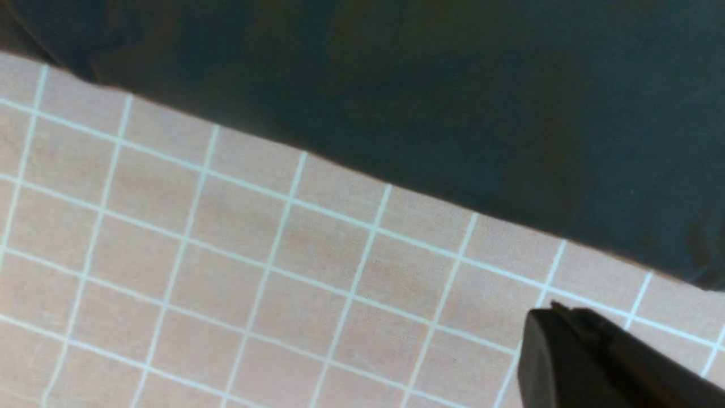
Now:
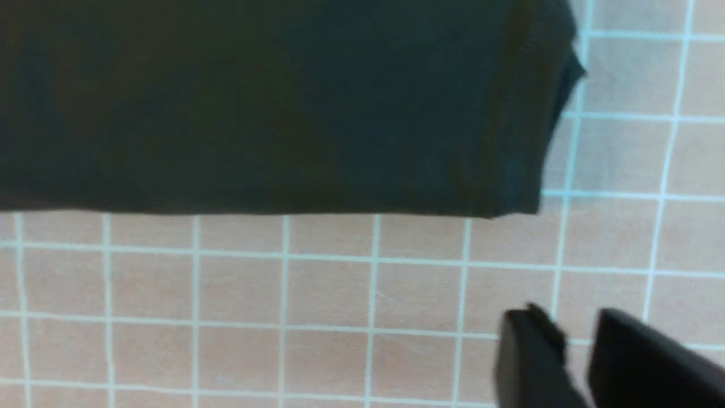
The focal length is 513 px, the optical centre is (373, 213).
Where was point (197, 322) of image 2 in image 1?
[352, 295]
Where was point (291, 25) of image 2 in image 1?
[548, 41]
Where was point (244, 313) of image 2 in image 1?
[400, 300]
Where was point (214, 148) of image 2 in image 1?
[430, 136]
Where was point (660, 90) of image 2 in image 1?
out of view
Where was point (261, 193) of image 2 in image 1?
[459, 191]
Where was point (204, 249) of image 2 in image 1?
[383, 227]
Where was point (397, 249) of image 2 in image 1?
[571, 283]
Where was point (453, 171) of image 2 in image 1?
[655, 225]
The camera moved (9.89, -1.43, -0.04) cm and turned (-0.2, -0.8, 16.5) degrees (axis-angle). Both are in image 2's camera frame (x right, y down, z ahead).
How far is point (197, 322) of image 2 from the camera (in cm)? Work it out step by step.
Same point in image 1: (352, 295)
Lens distortion: small
Corrected for the turn = (352, 295) rotated by (0.2, 0.8, -16.5) degrees = (383, 295)
Parallax in x = 383 − 197 = 186 px
Pixels from centre = 383 − 373 = 10 px
Depth = (focal length × move right − pixels from centre × move ahead) ÷ parallax = (513 × 9.89 − 10 × (-0.04)) ÷ 186 = (5073.57 − (-0.4)) ÷ 186 = 5073.97 ÷ 186 = 27.3 cm
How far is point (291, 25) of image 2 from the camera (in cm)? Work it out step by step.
Same point in image 1: (548, 41)
Lens distortion: small
Corrected for the turn = (548, 41) rotated by (0.2, 0.8, -16.5) degrees = (499, -6)
Parallax in x = 499 − 291 = 208 px
Pixels from centre = 499 − 373 = 126 px
Depth = (focal length × move right − pixels from centre × move ahead) ÷ parallax = (513 × 9.89 − 126 × (-0.04)) ÷ 208 = (5073.57 − (-5.04)) ÷ 208 = 5078.61 ÷ 208 = 24.4 cm
